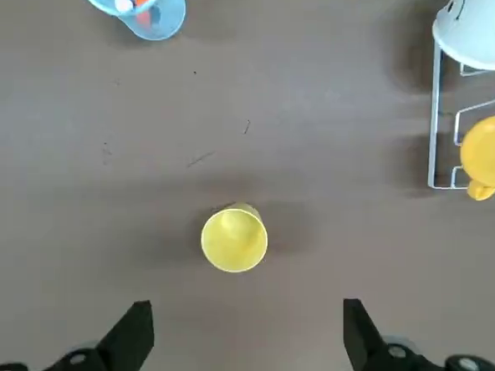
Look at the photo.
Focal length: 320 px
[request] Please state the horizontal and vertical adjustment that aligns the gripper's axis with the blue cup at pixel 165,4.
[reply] 10.4 cm to the left and 23.0 cm up to line up with the blue cup at pixel 165,4.
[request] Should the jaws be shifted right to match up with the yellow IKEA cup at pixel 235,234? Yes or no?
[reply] no
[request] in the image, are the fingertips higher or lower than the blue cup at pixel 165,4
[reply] The fingertips are lower in the image.
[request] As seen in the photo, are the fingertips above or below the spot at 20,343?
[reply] In the photo, the fingertips are above the spot at 20,343.
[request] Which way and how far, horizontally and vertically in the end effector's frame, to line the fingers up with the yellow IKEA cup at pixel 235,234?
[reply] The in-plane displacement from the gripper axis to the yellow IKEA cup at pixel 235,234 amounts to 3.5 cm to the left and 3.5 cm down.
